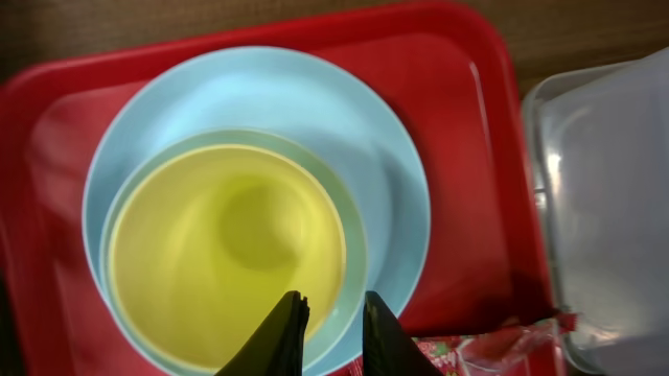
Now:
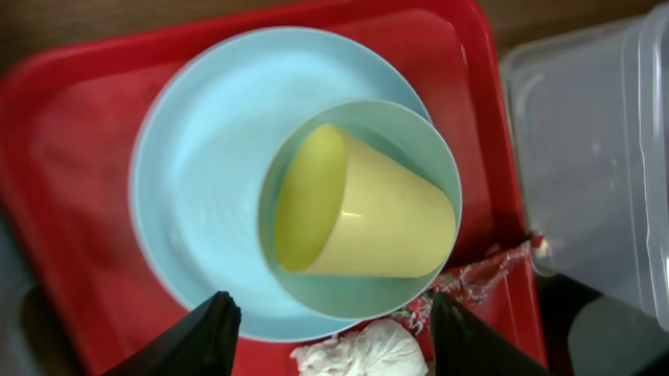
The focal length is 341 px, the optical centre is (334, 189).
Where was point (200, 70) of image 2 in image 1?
[169, 87]
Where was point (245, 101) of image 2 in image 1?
[218, 121]
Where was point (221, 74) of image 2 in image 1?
[192, 93]
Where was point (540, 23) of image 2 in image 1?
[590, 51]
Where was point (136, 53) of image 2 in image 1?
[118, 70]
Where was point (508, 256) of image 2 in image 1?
[526, 334]
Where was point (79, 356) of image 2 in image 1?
[21, 359]
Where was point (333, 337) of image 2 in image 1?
out of view
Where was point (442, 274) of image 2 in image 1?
[433, 340]
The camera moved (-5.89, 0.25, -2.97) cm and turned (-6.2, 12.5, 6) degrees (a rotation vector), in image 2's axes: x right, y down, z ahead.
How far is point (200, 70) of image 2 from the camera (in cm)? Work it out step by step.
In image 1: (169, 87)
Lens distortion: small
With the camera's turn undone = (169, 87) rotated by (6.2, -12.5, -6) degrees = (40, 52)
Shift in x = 40 - 200 = -160 px
Pixels from centre = 40 - 334 = -294 px
Depth = (focal length * move right - pixels from centre * move ahead) / shift = (341 * (-5.89) - (-294) * (-2.97)) / (-160) = (-2008.49 - 873.18) / (-160) = -2881.67 / (-160) = 18.0 cm
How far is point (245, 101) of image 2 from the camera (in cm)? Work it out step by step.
In image 1: (218, 121)
Lens distortion: small
With the camera's turn undone = (218, 121) rotated by (6.2, -12.5, -6) degrees = (112, 90)
Shift in x = 112 - 245 = -133 px
Pixels from centre = 112 - 334 = -222 px
Depth = (focal length * move right - pixels from centre * move ahead) / shift = (341 * (-5.89) - (-222) * (-2.97)) / (-133) = (-2008.49 - 659.34) / (-133) = -2667.83 / (-133) = 20.1 cm
